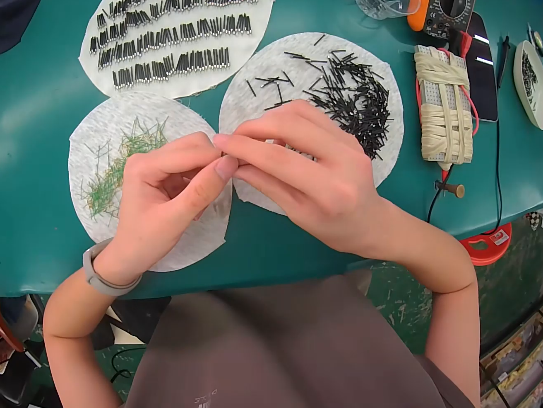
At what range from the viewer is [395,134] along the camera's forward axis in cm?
24.8

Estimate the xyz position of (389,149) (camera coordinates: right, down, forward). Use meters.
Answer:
(0.130, -0.060, 0.253)

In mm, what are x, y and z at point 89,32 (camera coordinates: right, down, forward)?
(-182, -188, 171)

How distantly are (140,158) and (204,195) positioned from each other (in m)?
0.054

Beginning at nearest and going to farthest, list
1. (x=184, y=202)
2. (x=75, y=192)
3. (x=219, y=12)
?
1. (x=184, y=202)
2. (x=219, y=12)
3. (x=75, y=192)

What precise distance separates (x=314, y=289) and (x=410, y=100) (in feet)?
0.823

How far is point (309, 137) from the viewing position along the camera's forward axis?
0.489 feet

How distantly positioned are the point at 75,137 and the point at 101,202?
7.9 centimetres

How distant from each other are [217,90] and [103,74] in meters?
0.122

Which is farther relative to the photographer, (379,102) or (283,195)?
(379,102)

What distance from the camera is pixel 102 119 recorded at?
0.678ft

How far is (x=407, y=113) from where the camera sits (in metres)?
0.241

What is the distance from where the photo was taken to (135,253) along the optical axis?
0.540 ft

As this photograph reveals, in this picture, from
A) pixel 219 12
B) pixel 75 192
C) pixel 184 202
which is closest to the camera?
pixel 184 202

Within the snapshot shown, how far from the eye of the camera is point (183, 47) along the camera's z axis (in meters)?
0.198

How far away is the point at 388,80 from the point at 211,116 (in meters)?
0.188

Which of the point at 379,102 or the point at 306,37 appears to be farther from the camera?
the point at 379,102

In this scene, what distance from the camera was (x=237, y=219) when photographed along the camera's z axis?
10.21 inches

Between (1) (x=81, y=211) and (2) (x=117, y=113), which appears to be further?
(1) (x=81, y=211)

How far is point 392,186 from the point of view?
0.264 m

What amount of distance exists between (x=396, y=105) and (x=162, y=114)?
0.789ft

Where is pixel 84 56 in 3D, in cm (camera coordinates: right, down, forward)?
(-18.8, -16.1, 17.9)

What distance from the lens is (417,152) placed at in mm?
257
